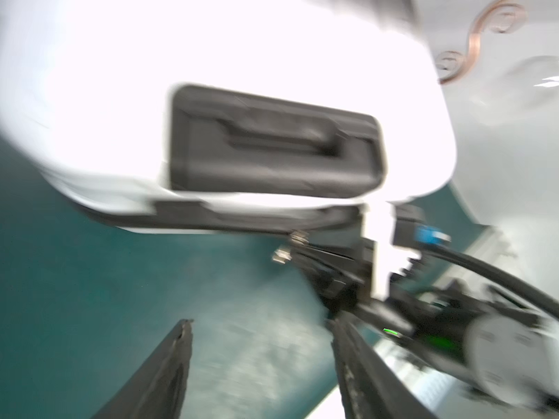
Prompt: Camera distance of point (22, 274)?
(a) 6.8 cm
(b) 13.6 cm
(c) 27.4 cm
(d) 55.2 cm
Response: c

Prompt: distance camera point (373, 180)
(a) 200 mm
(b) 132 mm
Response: a

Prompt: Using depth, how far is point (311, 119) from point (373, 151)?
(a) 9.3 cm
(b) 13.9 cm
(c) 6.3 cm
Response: c

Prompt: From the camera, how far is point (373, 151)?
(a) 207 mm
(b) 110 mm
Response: a

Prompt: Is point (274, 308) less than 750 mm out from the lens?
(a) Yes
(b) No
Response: a

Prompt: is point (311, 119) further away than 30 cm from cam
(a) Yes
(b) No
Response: b

